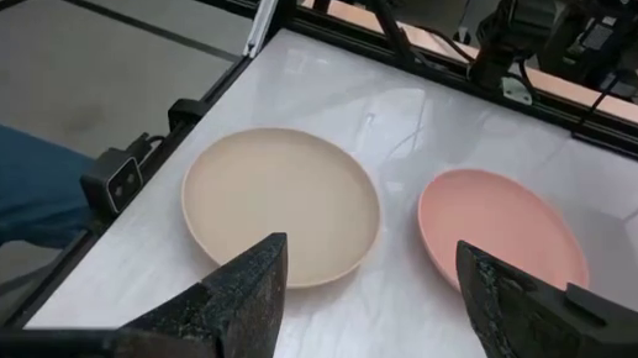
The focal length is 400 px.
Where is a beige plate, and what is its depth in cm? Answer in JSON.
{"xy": [272, 182], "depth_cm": 42.8}
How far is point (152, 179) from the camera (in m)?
0.404
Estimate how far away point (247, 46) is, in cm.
60.4
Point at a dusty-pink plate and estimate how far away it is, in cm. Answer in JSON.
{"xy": [480, 209], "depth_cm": 47.5}
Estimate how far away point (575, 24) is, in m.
2.513
